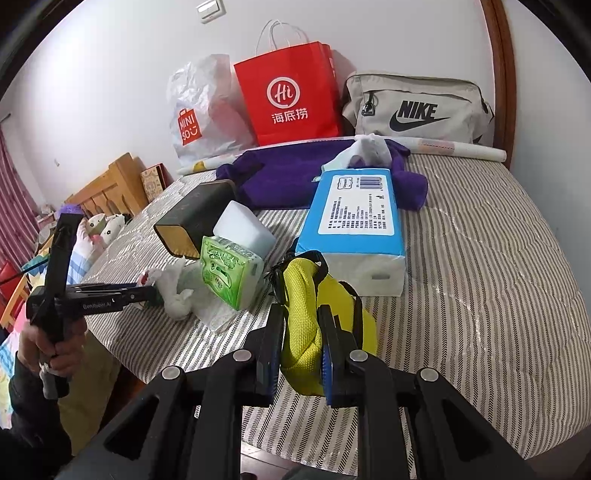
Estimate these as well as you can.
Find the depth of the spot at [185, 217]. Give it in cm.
about 27 cm
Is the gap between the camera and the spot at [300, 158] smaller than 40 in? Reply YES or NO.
YES
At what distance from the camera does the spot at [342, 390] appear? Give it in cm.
about 6 cm
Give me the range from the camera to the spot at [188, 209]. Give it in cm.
about 29 cm
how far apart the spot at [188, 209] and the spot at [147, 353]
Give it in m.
about 0.19 m
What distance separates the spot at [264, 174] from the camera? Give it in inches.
about 18 in
